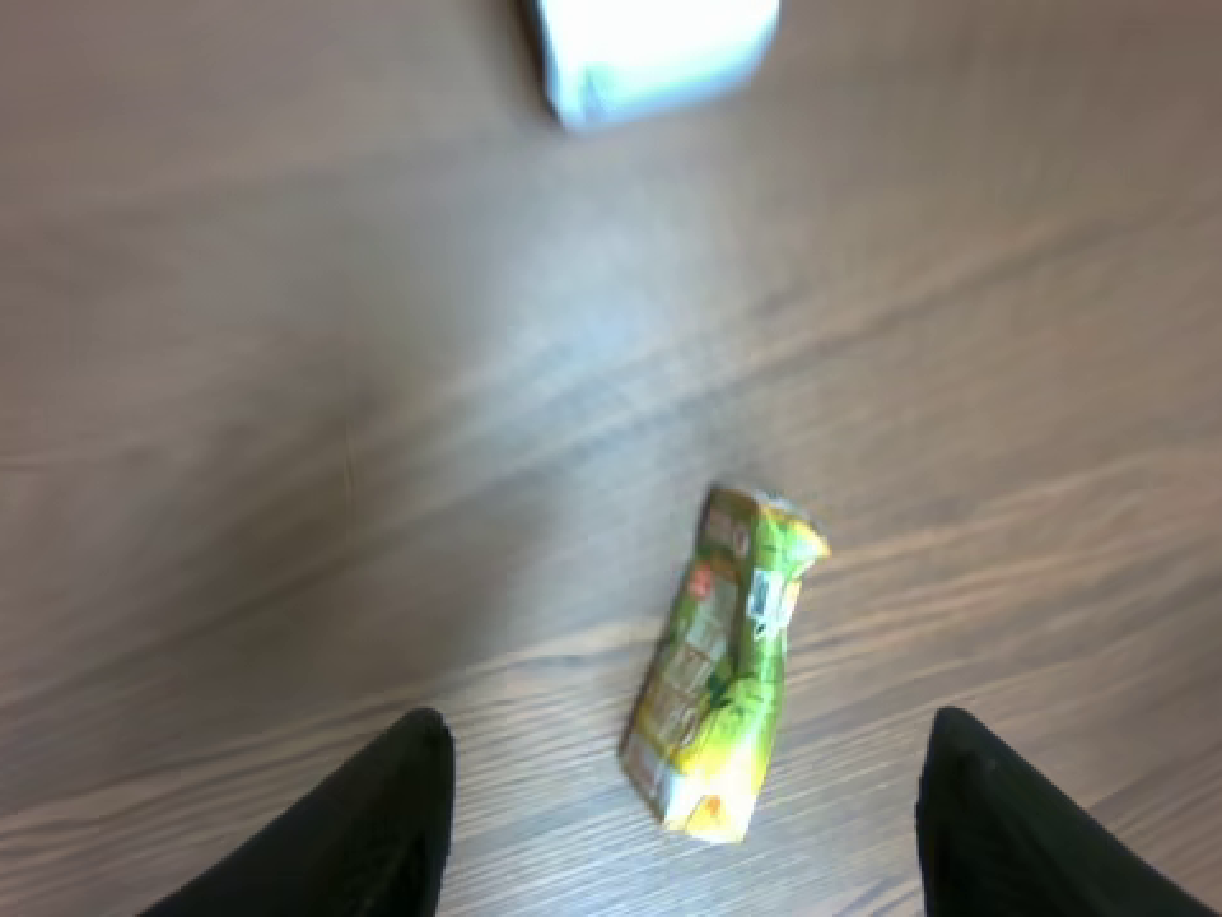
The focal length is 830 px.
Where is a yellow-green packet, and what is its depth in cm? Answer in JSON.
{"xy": [696, 752], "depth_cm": 31.6}
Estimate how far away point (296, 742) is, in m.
0.34
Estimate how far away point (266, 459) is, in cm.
32.8
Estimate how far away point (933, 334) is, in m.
0.39
